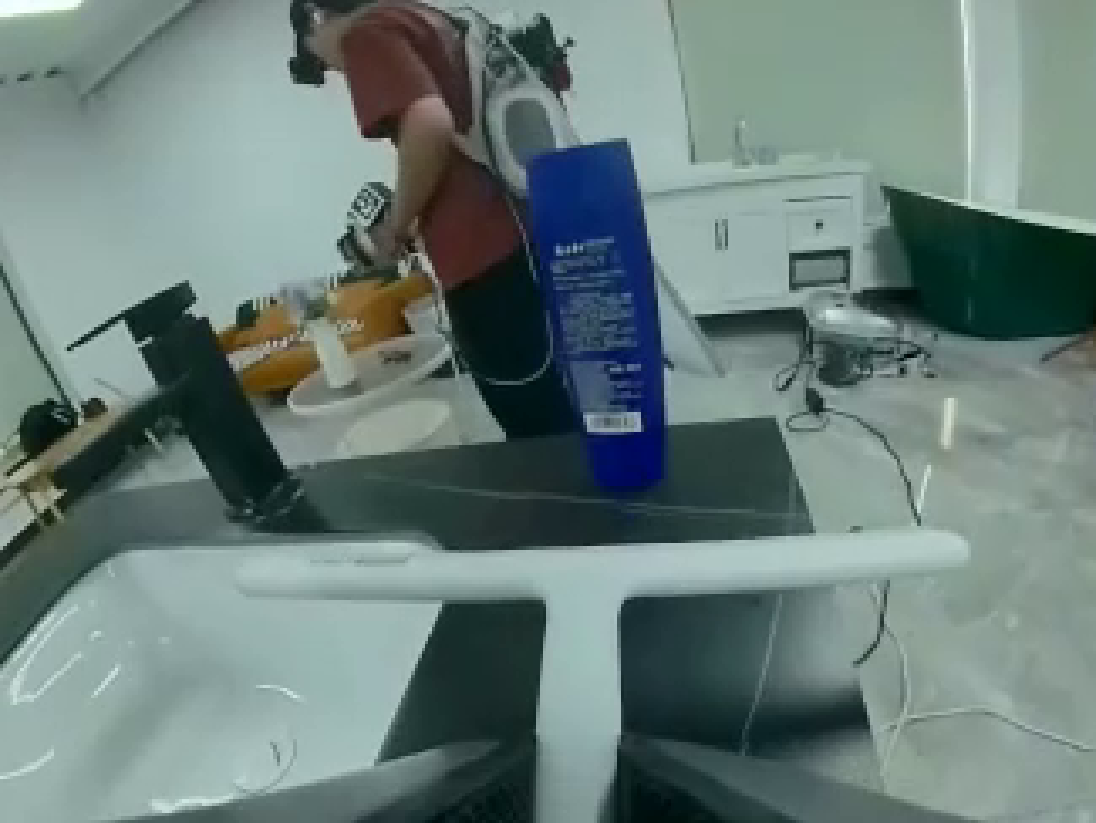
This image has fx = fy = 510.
Before I pick it up, is the blue bottle wider than 10 centimeters?
No.
Find the real distance, not the image one, between the black faucet @ [210, 403] and the blue bottle @ [591, 308]. Give it in cm. Leave out the unit.
29.2
Give me the depth of the blue bottle. Give it in cm. Leave out the unit.
23.4
